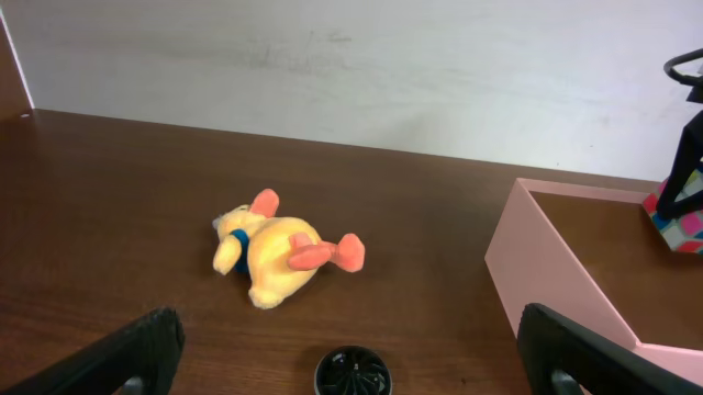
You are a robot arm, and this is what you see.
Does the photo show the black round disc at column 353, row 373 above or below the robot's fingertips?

below

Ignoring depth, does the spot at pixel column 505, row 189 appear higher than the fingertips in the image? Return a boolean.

true

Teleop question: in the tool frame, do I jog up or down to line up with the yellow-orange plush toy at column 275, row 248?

down

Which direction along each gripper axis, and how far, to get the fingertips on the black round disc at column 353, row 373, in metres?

right 0.003 metres, down 0.139 metres and forward 0.092 metres

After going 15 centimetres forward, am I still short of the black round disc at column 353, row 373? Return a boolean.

false

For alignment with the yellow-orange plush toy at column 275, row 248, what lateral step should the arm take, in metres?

left 0.061 metres

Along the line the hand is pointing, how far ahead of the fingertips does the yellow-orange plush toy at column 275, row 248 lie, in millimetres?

175 millimetres

